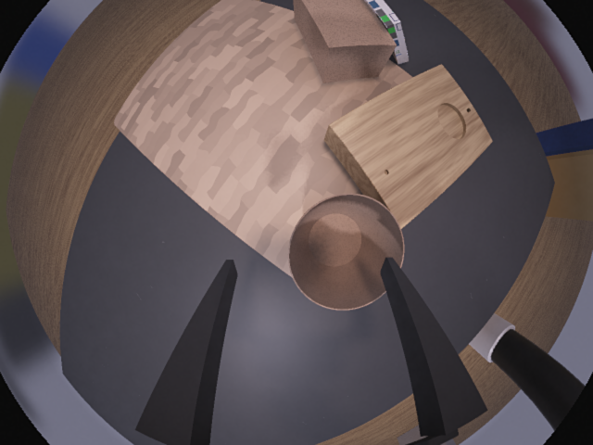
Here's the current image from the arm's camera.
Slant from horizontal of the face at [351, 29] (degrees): 0°
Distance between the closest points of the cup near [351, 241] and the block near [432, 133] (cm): 1.0 cm
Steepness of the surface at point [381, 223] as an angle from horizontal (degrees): 79°
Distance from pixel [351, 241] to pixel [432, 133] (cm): 14.6 cm
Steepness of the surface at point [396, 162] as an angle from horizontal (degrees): 0°
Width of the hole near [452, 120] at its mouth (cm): 4.4 cm
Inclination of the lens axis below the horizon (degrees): 85°
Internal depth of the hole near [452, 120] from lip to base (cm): 0.6 cm
